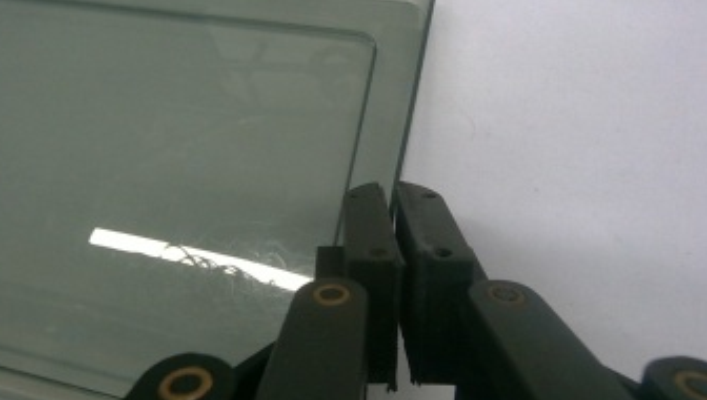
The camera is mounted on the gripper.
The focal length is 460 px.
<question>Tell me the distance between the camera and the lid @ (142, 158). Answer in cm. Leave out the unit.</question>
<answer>12.7</answer>
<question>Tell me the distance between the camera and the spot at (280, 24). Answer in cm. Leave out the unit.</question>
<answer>12.3</answer>
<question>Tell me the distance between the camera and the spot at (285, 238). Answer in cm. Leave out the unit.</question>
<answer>11.6</answer>
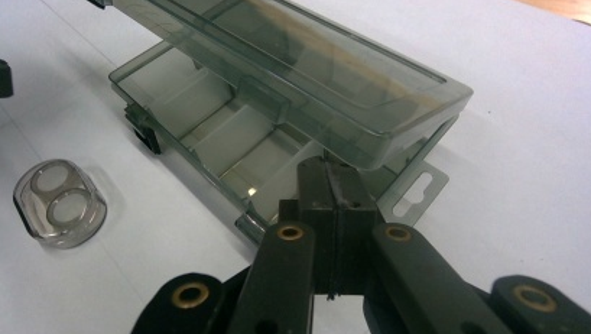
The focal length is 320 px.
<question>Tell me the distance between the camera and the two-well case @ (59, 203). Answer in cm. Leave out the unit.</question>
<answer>19.5</answer>
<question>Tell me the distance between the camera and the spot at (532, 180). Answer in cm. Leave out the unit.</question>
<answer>20.2</answer>
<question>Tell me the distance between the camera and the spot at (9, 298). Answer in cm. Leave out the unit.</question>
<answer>18.3</answer>
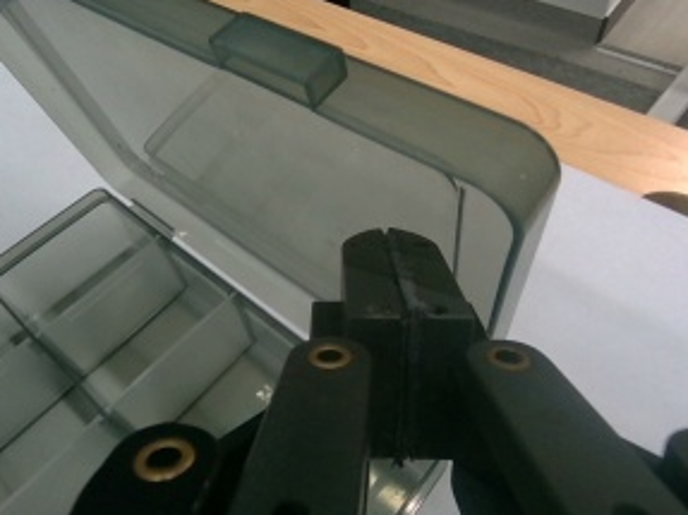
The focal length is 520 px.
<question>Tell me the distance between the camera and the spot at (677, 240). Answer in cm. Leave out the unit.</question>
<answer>26.4</answer>
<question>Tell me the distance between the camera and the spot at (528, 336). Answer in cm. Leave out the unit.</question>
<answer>23.6</answer>
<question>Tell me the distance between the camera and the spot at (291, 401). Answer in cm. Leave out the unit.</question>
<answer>6.3</answer>
